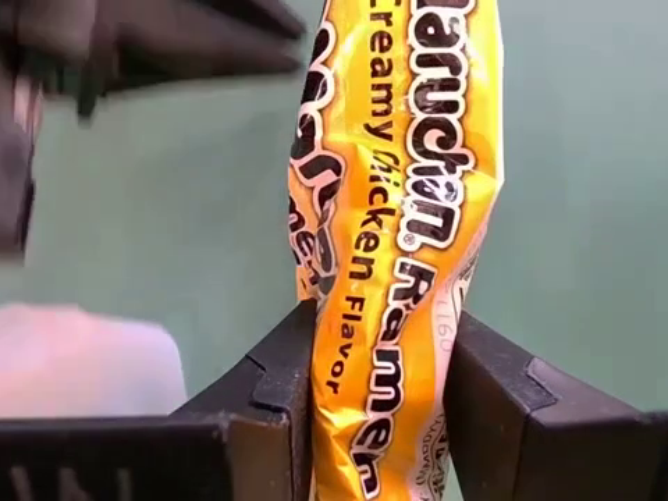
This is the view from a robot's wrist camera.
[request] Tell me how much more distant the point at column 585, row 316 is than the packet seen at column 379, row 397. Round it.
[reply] 7 cm
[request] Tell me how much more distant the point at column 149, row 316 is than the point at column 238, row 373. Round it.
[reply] 15 cm
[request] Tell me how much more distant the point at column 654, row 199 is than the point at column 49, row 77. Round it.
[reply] 2 cm
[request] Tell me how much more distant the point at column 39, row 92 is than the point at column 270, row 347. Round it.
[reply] 4 cm
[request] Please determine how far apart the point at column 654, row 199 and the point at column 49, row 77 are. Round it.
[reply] 18 cm
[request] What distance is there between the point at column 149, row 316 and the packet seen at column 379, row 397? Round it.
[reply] 17 cm
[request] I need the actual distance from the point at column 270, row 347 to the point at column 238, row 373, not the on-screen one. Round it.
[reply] 1 cm
